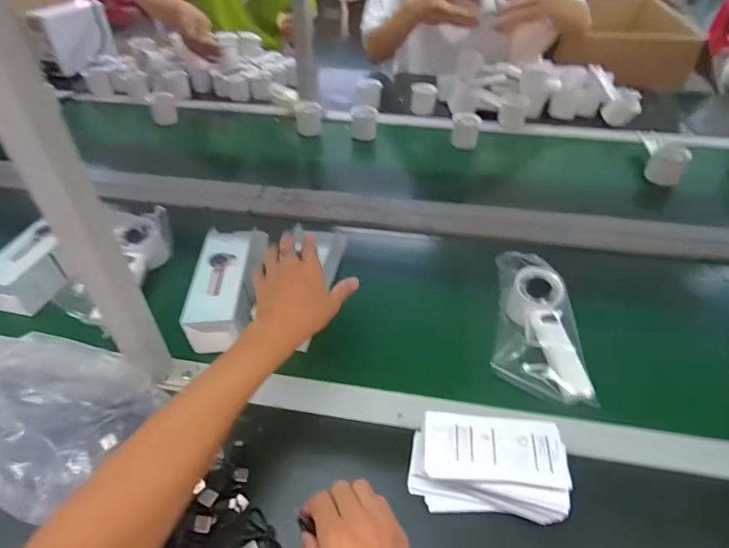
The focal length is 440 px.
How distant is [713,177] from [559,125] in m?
0.328

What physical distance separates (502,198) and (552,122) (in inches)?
14.51

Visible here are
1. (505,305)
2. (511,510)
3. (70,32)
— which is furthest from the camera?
(70,32)

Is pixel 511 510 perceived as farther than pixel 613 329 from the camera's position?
No

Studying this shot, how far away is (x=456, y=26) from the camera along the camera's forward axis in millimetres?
1269

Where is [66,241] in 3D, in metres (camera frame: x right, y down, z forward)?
(-0.242, -0.026, 0.362)

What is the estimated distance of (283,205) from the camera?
778mm

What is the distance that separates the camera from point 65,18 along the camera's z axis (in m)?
1.238

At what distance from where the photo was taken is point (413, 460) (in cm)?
43.7

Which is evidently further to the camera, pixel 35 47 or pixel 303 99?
pixel 35 47

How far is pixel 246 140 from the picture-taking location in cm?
126.6

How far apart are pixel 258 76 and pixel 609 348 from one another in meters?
1.001

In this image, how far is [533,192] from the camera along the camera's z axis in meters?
1.338

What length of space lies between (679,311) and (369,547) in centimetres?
52.9

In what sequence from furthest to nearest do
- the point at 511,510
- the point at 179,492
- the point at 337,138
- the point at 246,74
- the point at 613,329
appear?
the point at 246,74
the point at 337,138
the point at 613,329
the point at 511,510
the point at 179,492

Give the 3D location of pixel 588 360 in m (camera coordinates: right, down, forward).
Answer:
(0.321, 0.123, 0.635)

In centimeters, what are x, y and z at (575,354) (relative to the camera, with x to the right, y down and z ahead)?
(23.9, 9.1, 50.4)

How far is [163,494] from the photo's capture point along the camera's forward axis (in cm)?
29.6

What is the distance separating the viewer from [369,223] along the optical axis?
0.799 meters

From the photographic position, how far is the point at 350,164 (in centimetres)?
103.7

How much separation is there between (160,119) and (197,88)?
190mm

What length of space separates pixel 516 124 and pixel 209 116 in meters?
0.791

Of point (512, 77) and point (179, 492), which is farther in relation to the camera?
point (512, 77)
